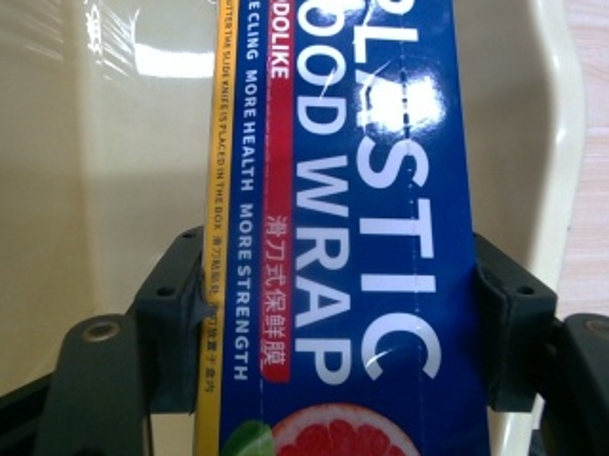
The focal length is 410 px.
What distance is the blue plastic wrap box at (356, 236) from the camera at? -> 8.5 cm.
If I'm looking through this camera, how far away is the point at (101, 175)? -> 21.7 cm.
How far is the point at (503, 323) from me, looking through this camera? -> 7.7 cm.
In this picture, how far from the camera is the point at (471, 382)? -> 8.1 cm.
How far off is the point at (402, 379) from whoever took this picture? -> 8.0 cm.
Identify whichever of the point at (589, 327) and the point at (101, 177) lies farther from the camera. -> The point at (101, 177).
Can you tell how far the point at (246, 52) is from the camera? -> 9.2 cm.
